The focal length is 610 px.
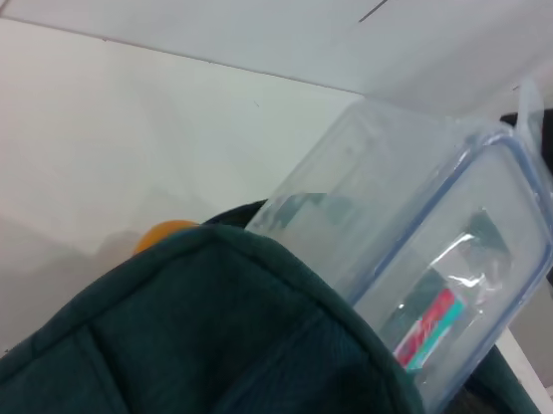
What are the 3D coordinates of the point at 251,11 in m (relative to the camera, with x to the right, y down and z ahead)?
(-0.022, -0.176, 0.548)

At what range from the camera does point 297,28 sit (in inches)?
24.20

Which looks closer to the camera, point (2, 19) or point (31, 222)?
point (31, 222)

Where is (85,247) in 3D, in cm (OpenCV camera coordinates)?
(-11.6, 2.5, 36.6)

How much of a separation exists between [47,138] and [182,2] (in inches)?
6.81

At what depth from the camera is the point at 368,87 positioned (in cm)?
86.8

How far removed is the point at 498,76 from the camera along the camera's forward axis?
3.665 ft

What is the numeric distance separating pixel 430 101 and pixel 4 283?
88.6 cm

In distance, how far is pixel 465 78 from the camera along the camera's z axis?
1.041 meters

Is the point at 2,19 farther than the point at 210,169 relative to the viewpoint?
No

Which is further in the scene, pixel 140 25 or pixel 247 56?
pixel 247 56

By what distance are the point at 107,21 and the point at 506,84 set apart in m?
0.930

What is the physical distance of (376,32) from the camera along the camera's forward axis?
0.711 meters

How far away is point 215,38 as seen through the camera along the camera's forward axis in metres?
0.561

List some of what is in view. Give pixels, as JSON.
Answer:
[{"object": "lunch box", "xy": [422, 259]}]

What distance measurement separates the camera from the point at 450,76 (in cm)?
99.2

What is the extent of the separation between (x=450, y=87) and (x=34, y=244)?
856 mm

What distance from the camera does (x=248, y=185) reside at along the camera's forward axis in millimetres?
542
